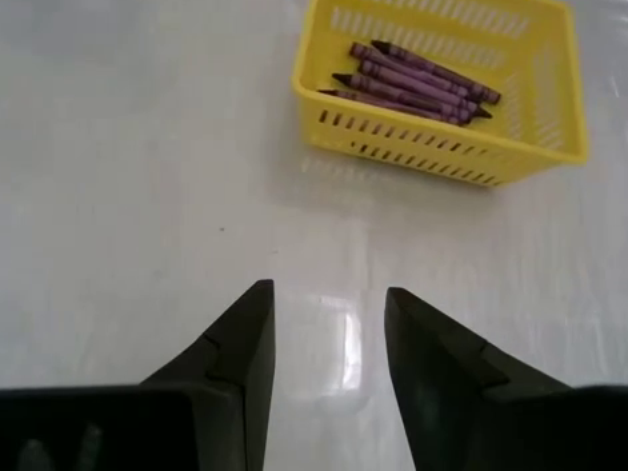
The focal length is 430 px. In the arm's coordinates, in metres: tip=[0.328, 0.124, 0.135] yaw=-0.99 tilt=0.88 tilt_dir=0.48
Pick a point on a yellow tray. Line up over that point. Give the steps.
Yellow tray: at (496, 35)
Where the gripper would land: (286, 384)
Offset right in the picture ≈ 0.124 m
Offset up in the picture ≈ 0.204 m
Picture right, in the arm's axes = (cos(yaw), sin(yaw)) = (cos(-0.99), sin(-0.99)) = (0.549, -0.836)
Picture up, in the arm's axes = (-sin(yaw), cos(yaw)) = (0.836, 0.549)
Move = offset right × picture right + offset up × picture up = 0.124 × (0.549, -0.836) + 0.204 × (0.836, 0.549) = (0.239, 0.008) m
New position = tip + move = (0.328, 0.124) + (0.239, 0.008) = (0.567, 0.132) m
Distance to move = √(0.239² + 0.008²) = 0.239 m
Lined up already (within 0.02 m)? 0.239 ≥ 0.02, so no
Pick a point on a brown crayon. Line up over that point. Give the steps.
Brown crayon: at (363, 52)
Where the gripper would land: (286, 384)
Offset right in the picture ≈ 0.043 m
Offset up in the picture ≈ 0.197 m
Picture right, in the arm's axes = (cos(yaw), sin(yaw)) = (cos(-0.99), sin(-0.99)) = (0.549, -0.836)
Picture up, in the arm's axes = (-sin(yaw), cos(yaw)) = (0.836, 0.549)
Move = offset right × picture right + offset up × picture up = 0.043 × (0.549, -0.836) + 0.197 × (0.836, 0.549) = (0.188, 0.072) m
New position = tip + move = (0.328, 0.124) + (0.188, 0.072) = (0.516, 0.196) m
Distance to move = √(0.188² + 0.072²) = 0.201 m
Lined up already (within 0.02 m)? 0.201 ≥ 0.02, so no
